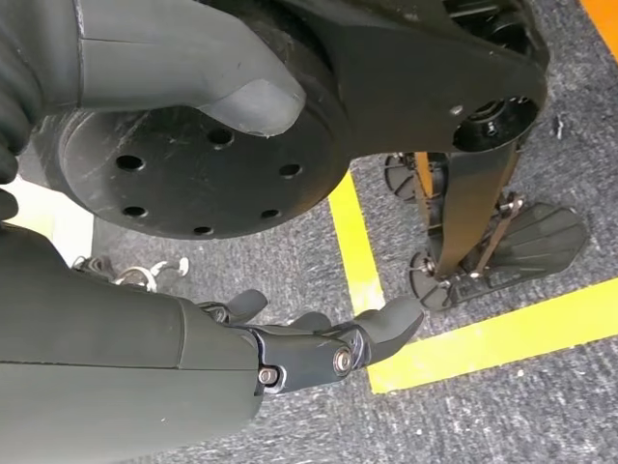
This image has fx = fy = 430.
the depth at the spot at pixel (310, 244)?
That's 934 mm.

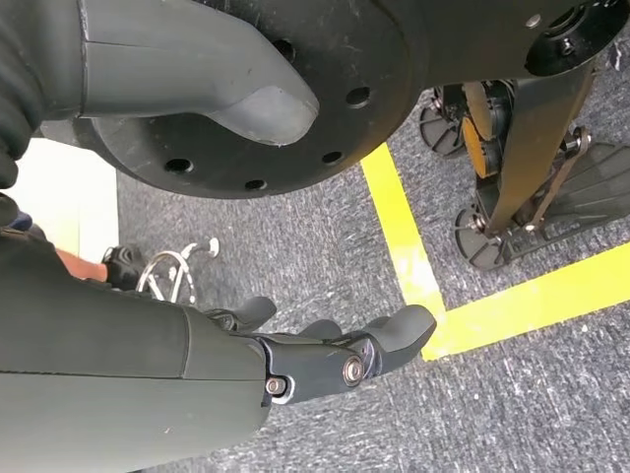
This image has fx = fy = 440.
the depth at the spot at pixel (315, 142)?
That's 166 mm.

